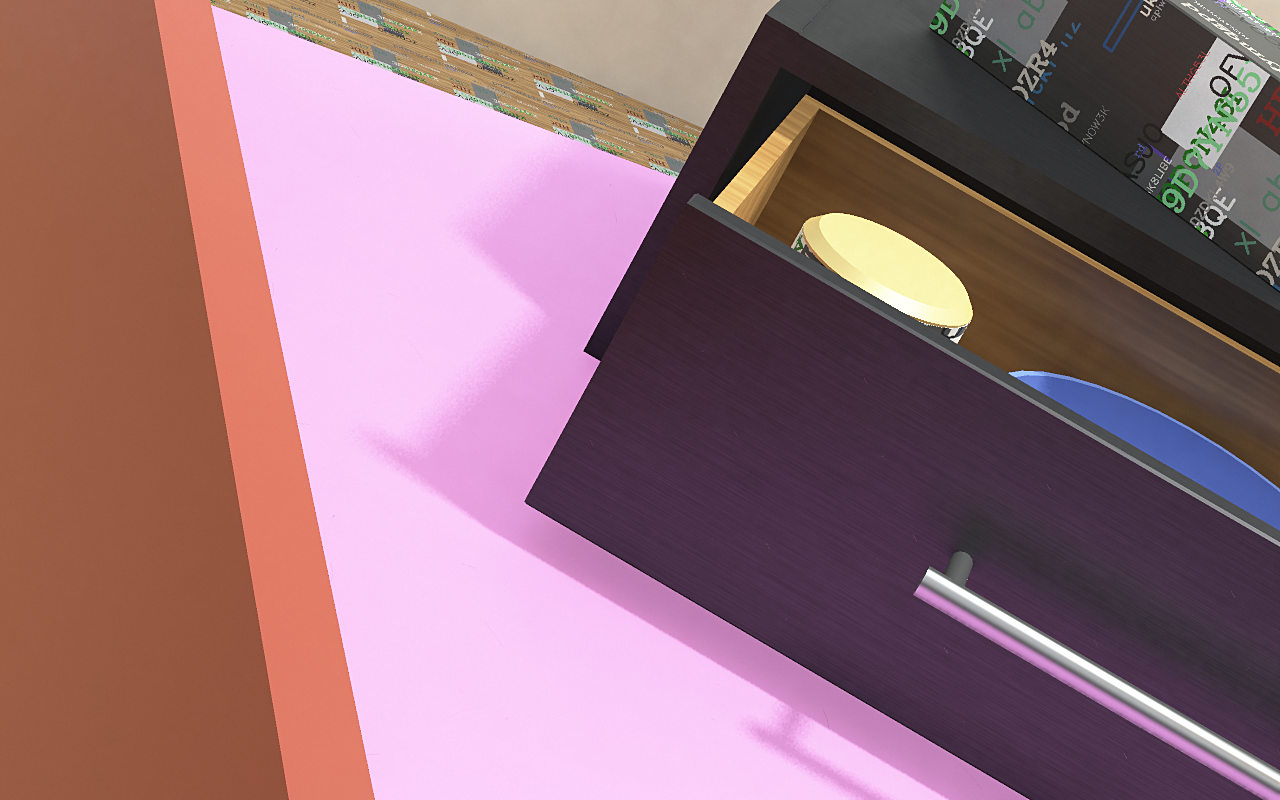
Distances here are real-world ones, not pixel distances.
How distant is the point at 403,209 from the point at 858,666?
1.075 feet

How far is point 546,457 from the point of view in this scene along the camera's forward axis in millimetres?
1120

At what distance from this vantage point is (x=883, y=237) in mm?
1058

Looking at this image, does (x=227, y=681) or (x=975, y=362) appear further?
(x=975, y=362)

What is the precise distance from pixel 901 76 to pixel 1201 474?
20.4 centimetres

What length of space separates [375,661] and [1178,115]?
0.427 metres

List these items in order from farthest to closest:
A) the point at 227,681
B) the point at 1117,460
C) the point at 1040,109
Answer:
1. the point at 1040,109
2. the point at 1117,460
3. the point at 227,681

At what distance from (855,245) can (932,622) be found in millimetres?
131

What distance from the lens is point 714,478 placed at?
3.357 ft

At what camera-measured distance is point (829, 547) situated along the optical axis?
1.021 metres

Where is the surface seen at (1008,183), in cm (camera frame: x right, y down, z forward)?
(14.0, -8.2, 115.5)

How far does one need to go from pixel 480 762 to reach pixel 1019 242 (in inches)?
16.00

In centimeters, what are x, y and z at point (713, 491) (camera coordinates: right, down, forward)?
(2.5, 3.1, 102.5)

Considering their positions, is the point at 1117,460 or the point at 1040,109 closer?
the point at 1117,460

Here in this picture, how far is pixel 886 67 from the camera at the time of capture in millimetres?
1174

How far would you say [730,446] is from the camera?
3.341ft

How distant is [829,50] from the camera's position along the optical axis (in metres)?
1.157

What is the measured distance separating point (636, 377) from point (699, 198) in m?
0.065

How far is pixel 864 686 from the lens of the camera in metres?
1.034

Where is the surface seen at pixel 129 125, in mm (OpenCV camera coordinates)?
(-153, -82, 912)

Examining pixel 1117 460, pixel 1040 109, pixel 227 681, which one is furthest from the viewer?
pixel 1040 109

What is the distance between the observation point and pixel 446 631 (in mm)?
978
